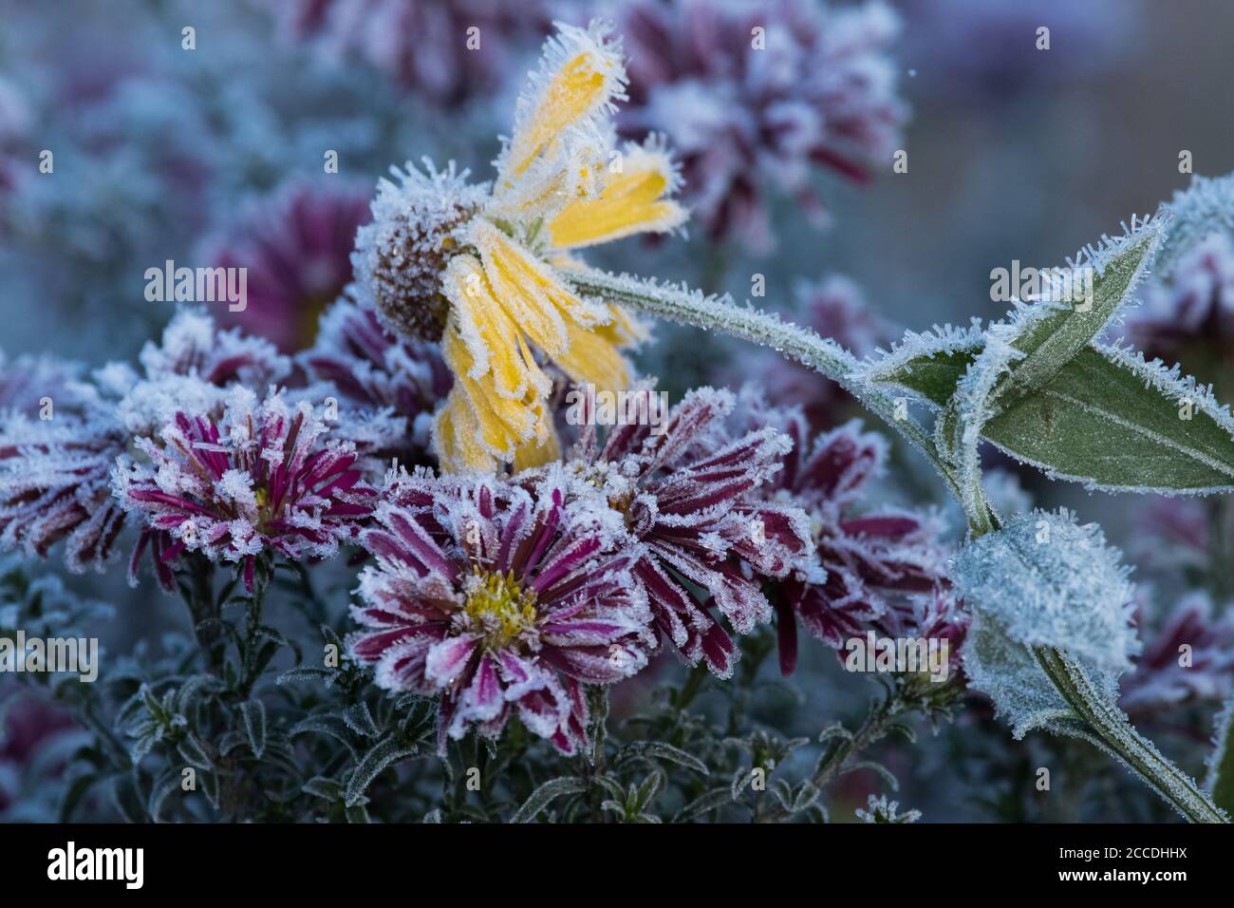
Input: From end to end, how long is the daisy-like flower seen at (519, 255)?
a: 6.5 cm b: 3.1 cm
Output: a
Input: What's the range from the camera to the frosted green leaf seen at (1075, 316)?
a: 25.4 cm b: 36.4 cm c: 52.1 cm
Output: a
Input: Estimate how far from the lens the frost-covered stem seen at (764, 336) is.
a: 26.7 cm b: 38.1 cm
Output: a
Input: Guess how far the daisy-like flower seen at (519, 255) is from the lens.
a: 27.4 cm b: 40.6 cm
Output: a
